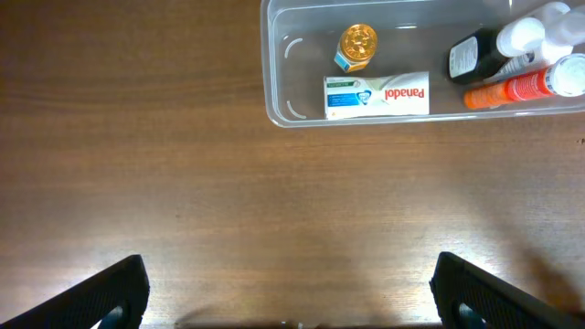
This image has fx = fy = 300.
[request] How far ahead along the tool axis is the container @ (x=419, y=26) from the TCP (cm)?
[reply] About 33.9 cm
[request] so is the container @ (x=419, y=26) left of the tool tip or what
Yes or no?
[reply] No
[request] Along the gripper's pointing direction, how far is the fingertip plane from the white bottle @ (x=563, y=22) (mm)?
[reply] About 216 mm
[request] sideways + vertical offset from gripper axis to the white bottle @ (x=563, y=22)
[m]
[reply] 0.236 m to the right and 0.071 m up
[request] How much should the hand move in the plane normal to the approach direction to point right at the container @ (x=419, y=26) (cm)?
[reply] 15.7 cm to the right and 6.5 cm up
